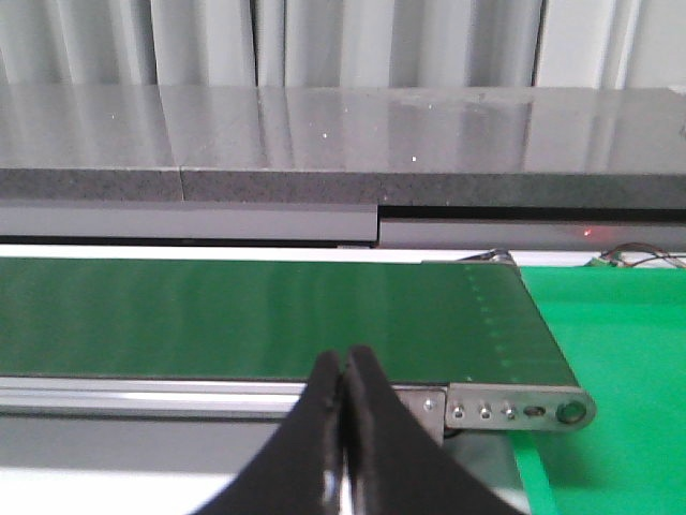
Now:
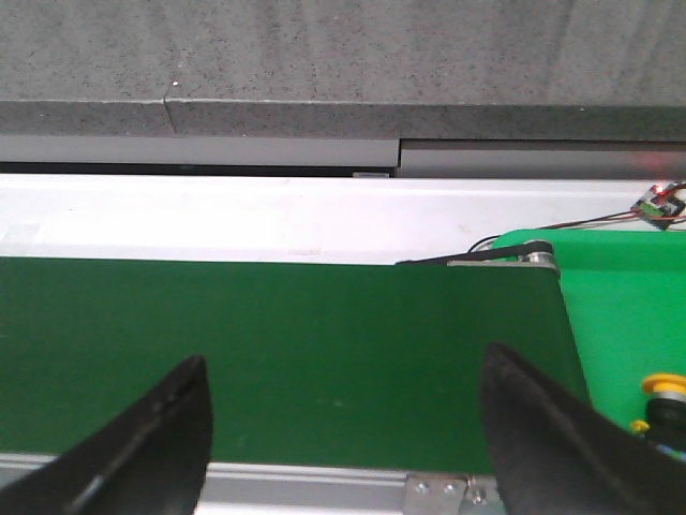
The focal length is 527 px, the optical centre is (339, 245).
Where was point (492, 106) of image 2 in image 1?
[453, 174]
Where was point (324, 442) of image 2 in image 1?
[308, 364]
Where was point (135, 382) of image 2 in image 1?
[130, 330]
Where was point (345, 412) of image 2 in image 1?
[328, 346]
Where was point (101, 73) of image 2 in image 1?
[127, 156]
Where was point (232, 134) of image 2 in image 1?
[233, 201]
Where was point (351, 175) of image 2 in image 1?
[335, 246]
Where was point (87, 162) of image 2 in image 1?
[99, 234]
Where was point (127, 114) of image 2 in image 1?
[145, 181]
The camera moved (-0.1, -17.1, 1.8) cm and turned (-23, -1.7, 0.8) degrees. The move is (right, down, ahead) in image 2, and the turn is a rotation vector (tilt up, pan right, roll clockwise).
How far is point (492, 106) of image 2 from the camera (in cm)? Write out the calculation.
Same point in image 1: (453, 174)
Lens distortion: small
Without the rotation = (453, 174) rotated by (23, 1.7, -0.8) degrees = (486, -71)
Disparity in y = -71 - 106 = -177 px
Pixels from centre = -71 - 245 = -316 px
Depth = (focal length * move down - pixels from centre * move ahead) / disparity = (527 * (-17.1) - (-316) * 1.8) / (-177) = (-9011.7 - (-568.8)) / (-177) = -8442.9 / (-177) = 47.7 cm
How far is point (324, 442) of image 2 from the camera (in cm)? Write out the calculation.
Same point in image 1: (308, 364)
Lens distortion: small
Without the rotation = (308, 364) rotated by (23, 1.7, -0.8) degrees = (324, 150)
Disparity in y = 150 - 442 = -292 px
Pixels from centre = 150 - 245 = -95 px
Depth = (focal length * move down - pixels from centre * move ahead) / disparity = (527 * (-17.1) - (-95) * 1.8) / (-292) = (-9011.7 - (-171)) / (-292) = -8840.7 / (-292) = 30.3 cm
